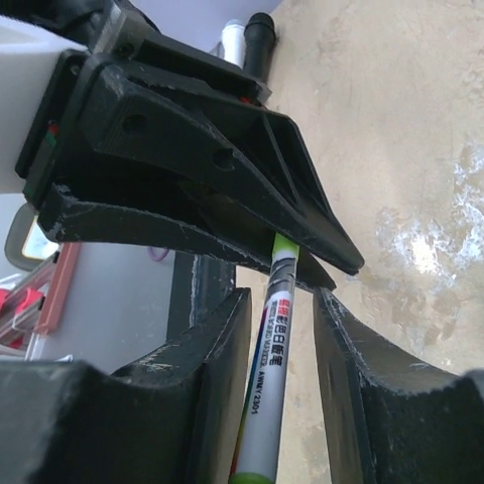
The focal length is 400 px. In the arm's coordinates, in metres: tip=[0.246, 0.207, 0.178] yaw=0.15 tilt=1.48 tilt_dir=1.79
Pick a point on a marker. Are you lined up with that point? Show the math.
Marker: at (254, 464)
Spot straight below the gripper: (280, 295)
Offset right in the picture ≈ 0.014 m, ignoring height (the point only appears left of the landing spot because of the viewpoint)
Offset up in the picture ≈ -0.059 m
Picture right, in the arm's axes = (cos(yaw), sin(yaw)) = (cos(0.15), sin(0.15)) = (0.989, 0.149)
Picture up, in the arm's axes = (-sin(yaw), cos(yaw)) = (-0.149, 0.989)
Move = offset right × picture right + offset up × picture up = 0.014 × (0.989, 0.149) + (-0.059) × (-0.149, 0.989) = (0.023, -0.056) m
New position = tip + move = (0.246, 0.207) + (0.023, -0.056) = (0.269, 0.151) m
Length of the move = √(0.023² + (-0.056)²) = 0.061 m
Lined up (within 0.02 m)? 0.061 ≥ 0.02, so no
